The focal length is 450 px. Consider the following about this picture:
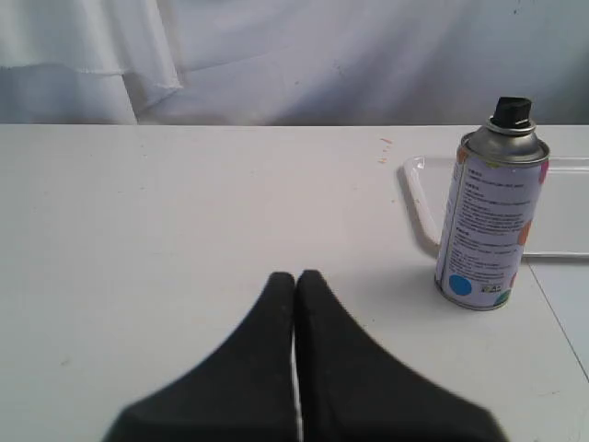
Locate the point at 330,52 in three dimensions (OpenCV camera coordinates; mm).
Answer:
(63, -247, 763)

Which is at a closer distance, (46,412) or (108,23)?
(46,412)

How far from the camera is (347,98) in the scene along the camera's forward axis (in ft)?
2.626

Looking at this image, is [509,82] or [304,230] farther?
[509,82]

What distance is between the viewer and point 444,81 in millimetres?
790

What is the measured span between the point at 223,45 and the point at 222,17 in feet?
0.142

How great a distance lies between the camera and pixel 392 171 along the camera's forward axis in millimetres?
561

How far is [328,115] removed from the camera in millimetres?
816

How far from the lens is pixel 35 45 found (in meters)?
0.730

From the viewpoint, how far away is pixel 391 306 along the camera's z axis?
370 millimetres

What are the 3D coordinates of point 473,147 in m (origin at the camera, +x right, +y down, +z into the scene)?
(0.125, -0.036, 0.315)

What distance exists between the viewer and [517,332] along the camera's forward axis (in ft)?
1.130

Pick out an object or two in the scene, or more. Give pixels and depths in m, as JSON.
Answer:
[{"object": "tray", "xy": [419, 198], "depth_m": 0.497}, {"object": "spray can", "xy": [488, 221], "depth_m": 0.320}]

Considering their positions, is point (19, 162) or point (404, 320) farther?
point (19, 162)

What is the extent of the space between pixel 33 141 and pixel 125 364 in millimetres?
465

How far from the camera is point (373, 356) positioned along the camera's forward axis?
79 mm

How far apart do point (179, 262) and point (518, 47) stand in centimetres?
66.6

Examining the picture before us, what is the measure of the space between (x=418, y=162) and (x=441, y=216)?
0.114 m
